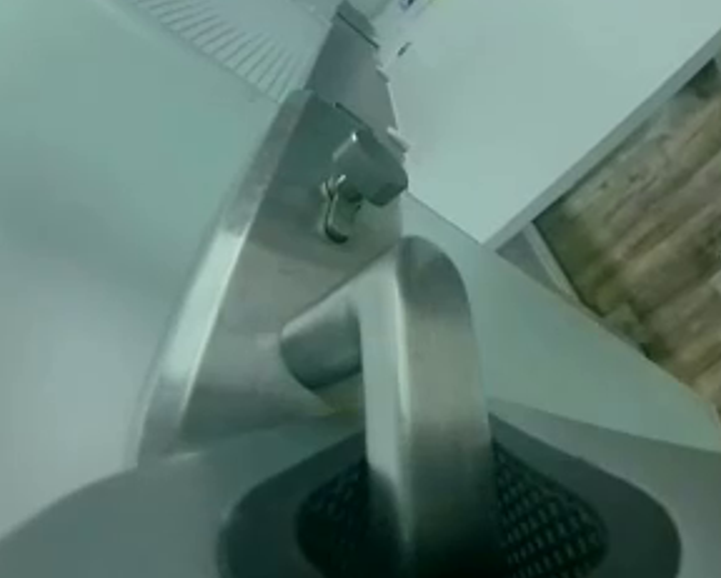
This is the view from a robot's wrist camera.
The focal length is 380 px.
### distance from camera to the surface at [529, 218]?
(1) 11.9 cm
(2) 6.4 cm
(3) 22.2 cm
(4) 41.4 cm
4

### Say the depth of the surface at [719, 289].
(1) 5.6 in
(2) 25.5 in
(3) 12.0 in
2

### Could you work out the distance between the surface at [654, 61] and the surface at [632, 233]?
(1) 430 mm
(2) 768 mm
2

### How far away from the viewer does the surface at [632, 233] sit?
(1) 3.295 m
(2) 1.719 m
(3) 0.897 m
3

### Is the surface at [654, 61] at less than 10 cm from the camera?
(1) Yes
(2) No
2

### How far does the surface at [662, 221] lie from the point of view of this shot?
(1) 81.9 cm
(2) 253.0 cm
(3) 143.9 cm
1

